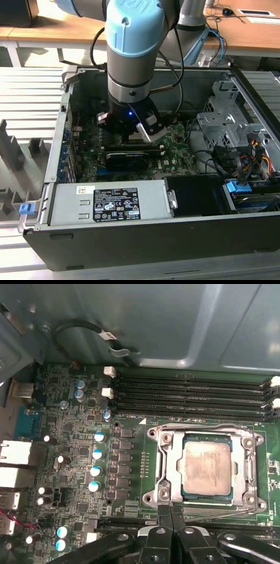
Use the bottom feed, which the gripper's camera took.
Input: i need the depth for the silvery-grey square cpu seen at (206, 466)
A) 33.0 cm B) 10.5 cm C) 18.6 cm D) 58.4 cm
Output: C) 18.6 cm
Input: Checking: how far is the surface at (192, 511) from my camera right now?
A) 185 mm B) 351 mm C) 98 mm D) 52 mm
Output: A) 185 mm
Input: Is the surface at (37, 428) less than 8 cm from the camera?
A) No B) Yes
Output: A) No
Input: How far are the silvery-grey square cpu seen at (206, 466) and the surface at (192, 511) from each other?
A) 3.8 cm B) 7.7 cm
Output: A) 3.8 cm
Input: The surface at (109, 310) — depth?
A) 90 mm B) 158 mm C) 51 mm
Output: B) 158 mm
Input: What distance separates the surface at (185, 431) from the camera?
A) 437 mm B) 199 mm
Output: B) 199 mm
